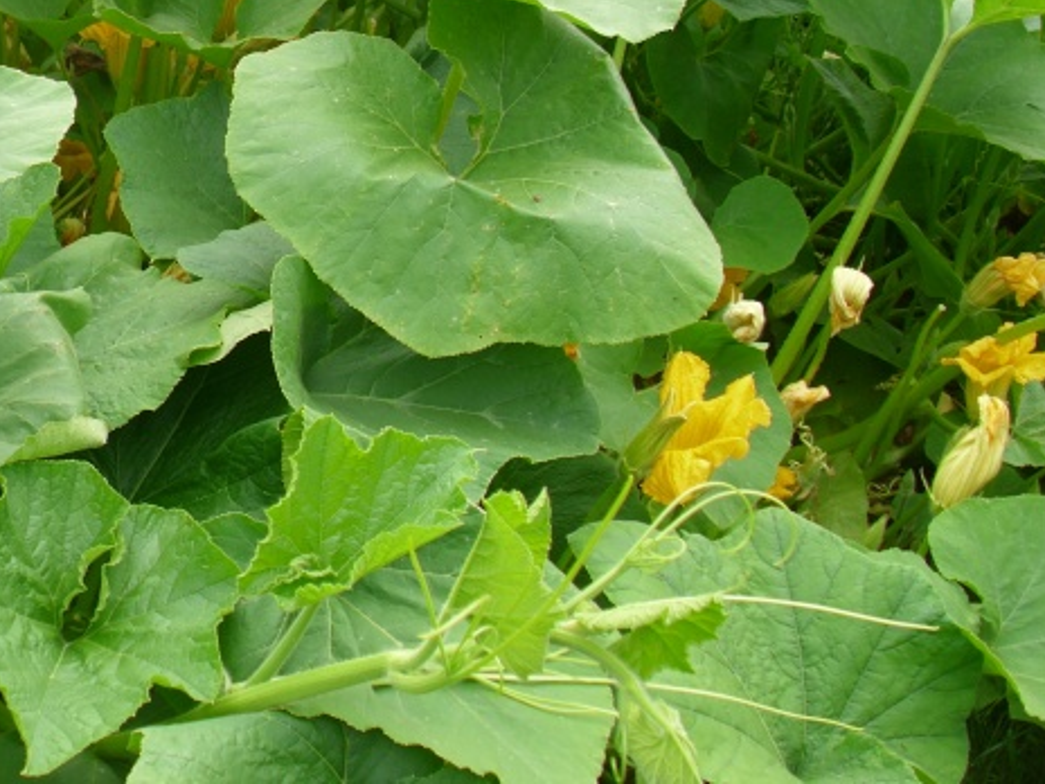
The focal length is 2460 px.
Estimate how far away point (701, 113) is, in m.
2.002
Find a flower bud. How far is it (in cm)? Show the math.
Location: (974, 456)
Endpoints: (942, 505), (1005, 399)
Size in the image = √((1005 - 942)² + (505 - 399)²) = 123 px
True size ≈ 8.2 cm
Depth = focal length · true size / size in the image = 2460 · 8.2 / 123 = 164.0 cm
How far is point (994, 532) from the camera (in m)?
1.537
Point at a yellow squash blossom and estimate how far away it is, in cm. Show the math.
Location: (701, 426)
Endpoints: (665, 503), (742, 377)
Size in the image = √((742 - 665)² + (503 - 377)²) = 148 px
True size ≈ 9.2 cm
Depth = focal length · true size / size in the image = 2460 · 9.2 / 148 = 152.9 cm
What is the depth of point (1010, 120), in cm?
186.8
